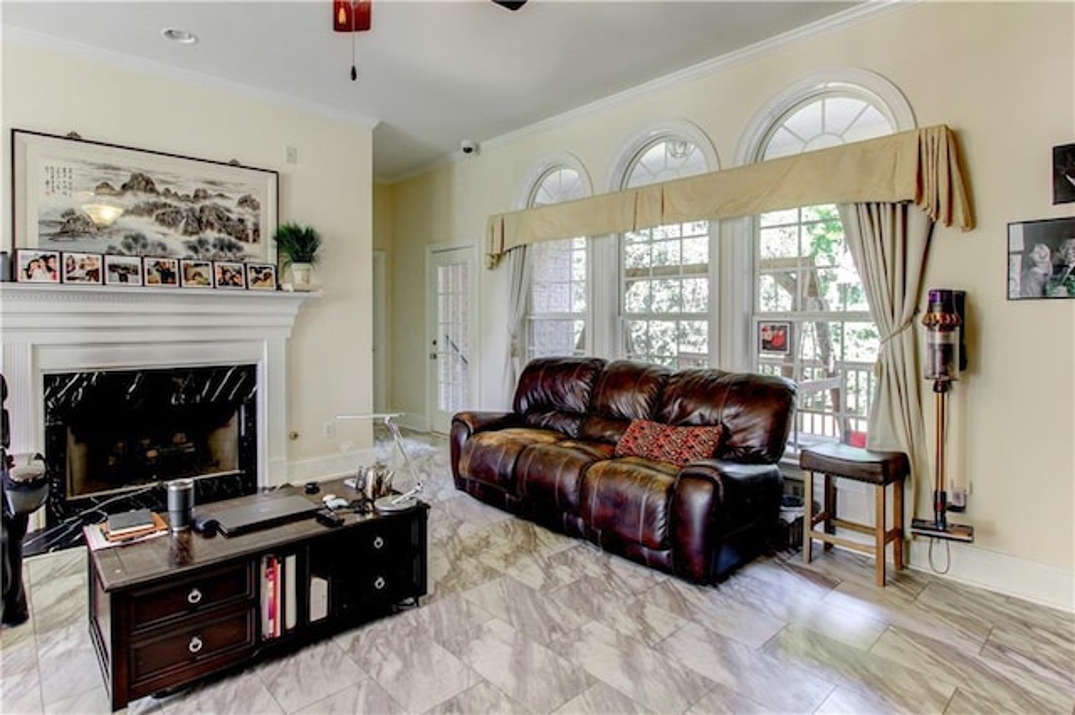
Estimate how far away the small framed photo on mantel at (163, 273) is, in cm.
394.7
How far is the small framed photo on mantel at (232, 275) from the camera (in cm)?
423.4
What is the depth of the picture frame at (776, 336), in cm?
380.3
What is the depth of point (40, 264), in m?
3.51
